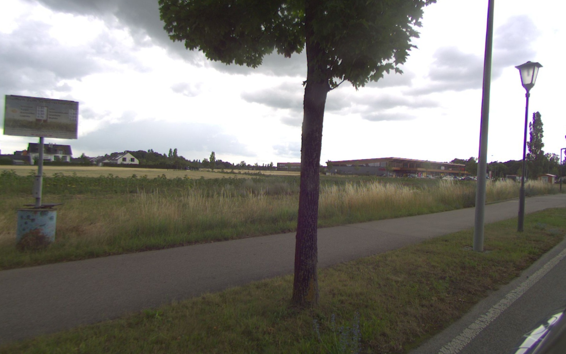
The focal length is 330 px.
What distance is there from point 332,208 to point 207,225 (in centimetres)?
464

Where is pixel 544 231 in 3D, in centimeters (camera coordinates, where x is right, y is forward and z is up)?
(657, 845, -133)

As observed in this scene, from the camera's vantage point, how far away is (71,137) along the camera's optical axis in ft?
20.0

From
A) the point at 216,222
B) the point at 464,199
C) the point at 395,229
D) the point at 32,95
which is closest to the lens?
the point at 32,95

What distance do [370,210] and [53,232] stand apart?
376 inches

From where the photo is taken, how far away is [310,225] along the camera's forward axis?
9188mm

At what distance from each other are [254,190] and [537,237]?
16.9 meters

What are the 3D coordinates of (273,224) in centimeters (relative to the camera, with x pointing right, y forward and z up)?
(-25, 876, -123)

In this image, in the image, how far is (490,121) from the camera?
6.52 m

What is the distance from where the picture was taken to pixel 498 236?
7.76 metres

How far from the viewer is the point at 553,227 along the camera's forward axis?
853 centimetres

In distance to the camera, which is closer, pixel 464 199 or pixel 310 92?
pixel 310 92

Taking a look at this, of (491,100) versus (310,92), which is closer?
(310,92)

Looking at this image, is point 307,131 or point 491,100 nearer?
point 307,131

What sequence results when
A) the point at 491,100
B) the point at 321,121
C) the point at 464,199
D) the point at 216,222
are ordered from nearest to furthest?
the point at 321,121, the point at 491,100, the point at 216,222, the point at 464,199

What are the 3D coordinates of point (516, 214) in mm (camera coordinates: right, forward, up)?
(8955, 12863, -1370)

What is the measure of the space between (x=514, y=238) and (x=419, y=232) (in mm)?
1972

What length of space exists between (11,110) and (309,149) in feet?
18.9

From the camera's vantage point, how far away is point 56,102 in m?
5.99

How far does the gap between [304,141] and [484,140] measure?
16.1ft

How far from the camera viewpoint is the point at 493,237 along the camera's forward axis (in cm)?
757

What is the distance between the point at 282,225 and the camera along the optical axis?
8.61 m

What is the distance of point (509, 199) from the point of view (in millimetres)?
20926
